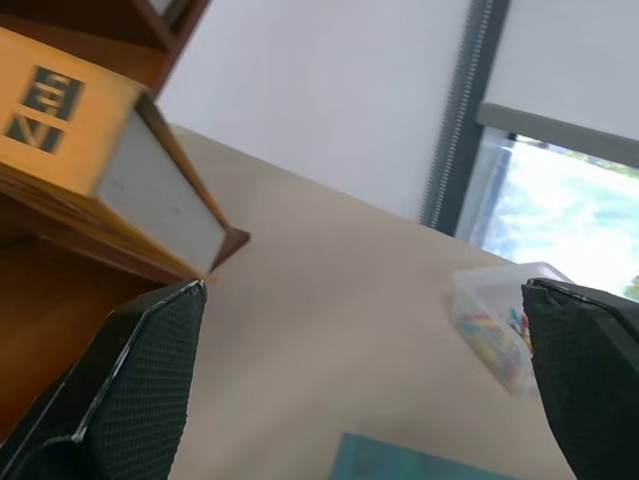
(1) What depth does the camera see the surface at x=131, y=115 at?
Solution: 116 millimeters.
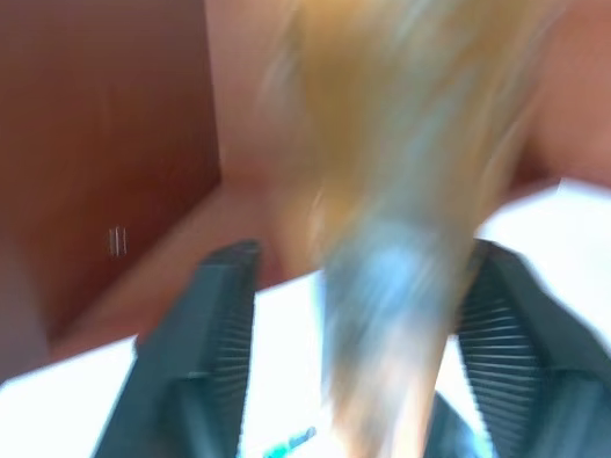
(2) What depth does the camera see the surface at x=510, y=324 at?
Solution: 76 millimeters.
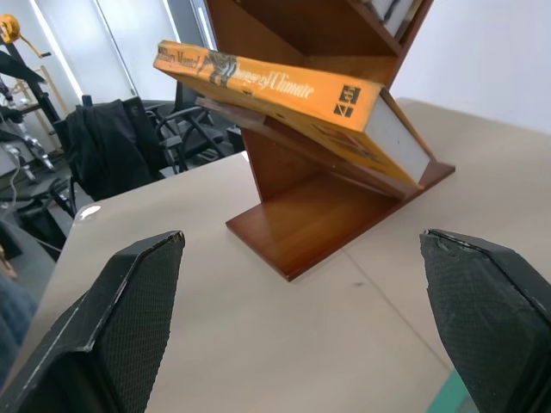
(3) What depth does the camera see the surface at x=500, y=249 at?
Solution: 76 millimeters.
